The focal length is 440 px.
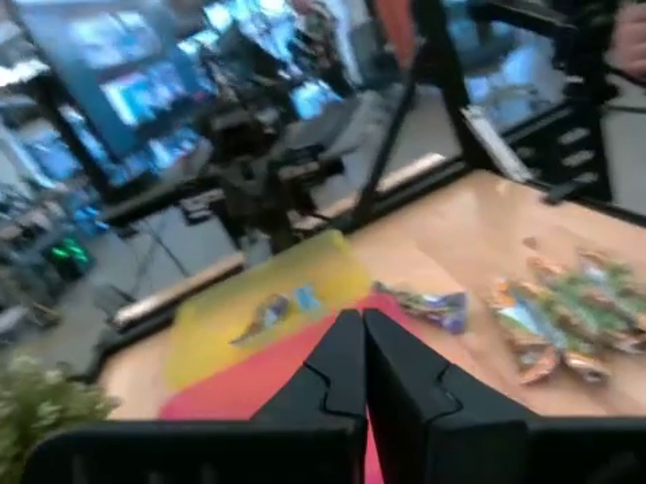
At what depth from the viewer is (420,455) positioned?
63 millimetres

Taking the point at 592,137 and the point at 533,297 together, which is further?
the point at 592,137

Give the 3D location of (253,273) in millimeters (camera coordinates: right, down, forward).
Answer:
(-105, 48, 654)

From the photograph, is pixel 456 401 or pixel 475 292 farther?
pixel 475 292

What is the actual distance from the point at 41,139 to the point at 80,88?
12.421 ft

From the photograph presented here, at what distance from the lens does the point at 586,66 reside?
0.758 metres

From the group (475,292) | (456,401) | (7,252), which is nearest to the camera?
(456,401)

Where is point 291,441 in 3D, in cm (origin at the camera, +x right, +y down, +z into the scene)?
(-0.3, 1.6, 3.4)

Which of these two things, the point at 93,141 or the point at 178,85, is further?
the point at 178,85

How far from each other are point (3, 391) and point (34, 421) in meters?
0.032

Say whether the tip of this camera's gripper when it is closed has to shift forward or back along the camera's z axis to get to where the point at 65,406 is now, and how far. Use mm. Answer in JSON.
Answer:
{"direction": "forward", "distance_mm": 220}

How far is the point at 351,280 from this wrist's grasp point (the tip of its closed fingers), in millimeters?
419

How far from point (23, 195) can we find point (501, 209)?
4650 mm

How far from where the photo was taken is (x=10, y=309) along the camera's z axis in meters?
3.756

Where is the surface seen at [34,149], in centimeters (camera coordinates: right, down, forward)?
(-277.8, -88.6, 412.2)

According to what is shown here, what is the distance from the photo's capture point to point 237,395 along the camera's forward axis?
0.446 m

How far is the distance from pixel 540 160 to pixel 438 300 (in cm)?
45.4

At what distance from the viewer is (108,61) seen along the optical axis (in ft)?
3.838

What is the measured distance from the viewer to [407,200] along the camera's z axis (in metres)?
0.775

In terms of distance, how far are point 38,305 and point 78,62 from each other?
11.533ft

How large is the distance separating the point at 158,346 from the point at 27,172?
4.329 m

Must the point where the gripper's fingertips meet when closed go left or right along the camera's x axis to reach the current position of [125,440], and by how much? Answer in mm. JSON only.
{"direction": "left", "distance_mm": 24}

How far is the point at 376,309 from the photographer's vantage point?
10.4 centimetres

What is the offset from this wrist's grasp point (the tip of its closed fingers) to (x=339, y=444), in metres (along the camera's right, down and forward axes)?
(-0.007, -0.004, -0.075)

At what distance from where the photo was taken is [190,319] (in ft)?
2.045

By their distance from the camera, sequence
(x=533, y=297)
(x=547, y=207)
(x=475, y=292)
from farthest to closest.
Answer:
(x=547, y=207) > (x=475, y=292) > (x=533, y=297)

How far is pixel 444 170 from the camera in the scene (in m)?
0.792
